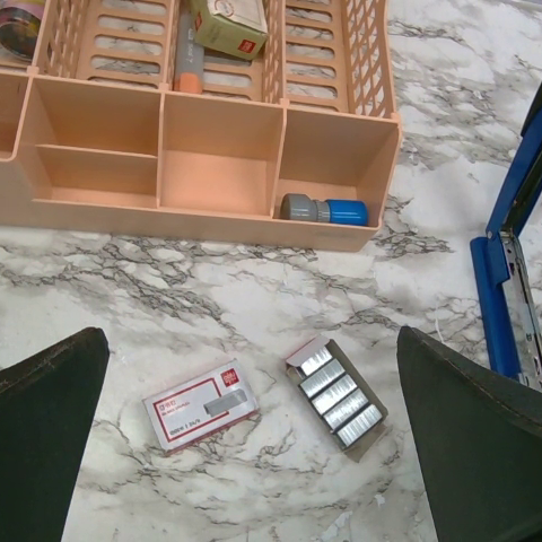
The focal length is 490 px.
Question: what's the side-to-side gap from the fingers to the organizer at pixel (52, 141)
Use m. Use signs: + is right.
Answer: -0.148

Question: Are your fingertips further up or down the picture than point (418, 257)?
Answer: down

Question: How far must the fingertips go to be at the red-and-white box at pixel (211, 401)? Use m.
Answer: 0.187

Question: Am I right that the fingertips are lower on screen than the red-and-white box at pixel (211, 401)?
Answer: no

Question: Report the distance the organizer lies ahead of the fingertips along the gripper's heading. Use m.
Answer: 0.215

